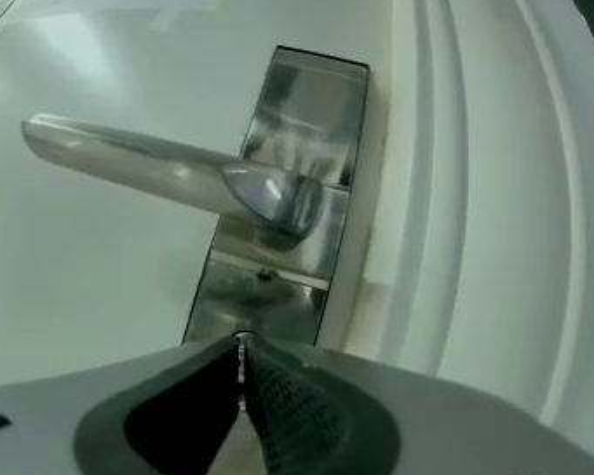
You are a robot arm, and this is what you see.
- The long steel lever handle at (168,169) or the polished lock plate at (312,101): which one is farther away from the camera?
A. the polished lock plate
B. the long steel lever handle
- A.
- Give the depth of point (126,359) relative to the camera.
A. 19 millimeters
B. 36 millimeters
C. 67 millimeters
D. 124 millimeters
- D.
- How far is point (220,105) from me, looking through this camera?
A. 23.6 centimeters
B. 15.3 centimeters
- B.
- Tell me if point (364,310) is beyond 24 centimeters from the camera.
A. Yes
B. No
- B.
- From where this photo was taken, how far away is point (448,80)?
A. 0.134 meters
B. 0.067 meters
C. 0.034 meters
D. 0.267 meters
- A.
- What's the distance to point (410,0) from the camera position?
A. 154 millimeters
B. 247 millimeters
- A.
